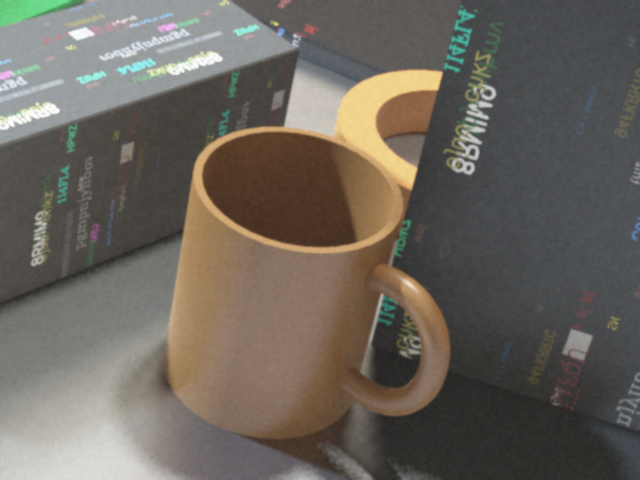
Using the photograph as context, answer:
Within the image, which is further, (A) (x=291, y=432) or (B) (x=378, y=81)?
(B) (x=378, y=81)

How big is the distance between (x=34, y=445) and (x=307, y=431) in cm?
10.0

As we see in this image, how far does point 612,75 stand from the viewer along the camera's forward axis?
0.53 m

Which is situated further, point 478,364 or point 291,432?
point 478,364

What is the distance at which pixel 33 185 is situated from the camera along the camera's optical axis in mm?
580

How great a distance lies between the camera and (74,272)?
0.63 meters

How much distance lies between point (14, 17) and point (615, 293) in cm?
34.9

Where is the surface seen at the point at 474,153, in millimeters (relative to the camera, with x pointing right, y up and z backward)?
(56, 31, -562)

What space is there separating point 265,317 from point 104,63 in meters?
0.14

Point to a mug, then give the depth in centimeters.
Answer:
[288, 304], 53.4 centimeters

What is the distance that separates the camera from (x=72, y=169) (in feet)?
1.94

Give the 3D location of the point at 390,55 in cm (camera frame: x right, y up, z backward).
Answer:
(3.6, 9.4, -79.2)

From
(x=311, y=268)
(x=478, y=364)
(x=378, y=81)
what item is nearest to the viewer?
(x=311, y=268)

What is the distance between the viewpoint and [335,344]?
553mm

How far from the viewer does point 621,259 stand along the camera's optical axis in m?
0.57

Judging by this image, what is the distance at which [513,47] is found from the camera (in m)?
0.54

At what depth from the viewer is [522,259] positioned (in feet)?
1.91

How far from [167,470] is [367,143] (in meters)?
0.21
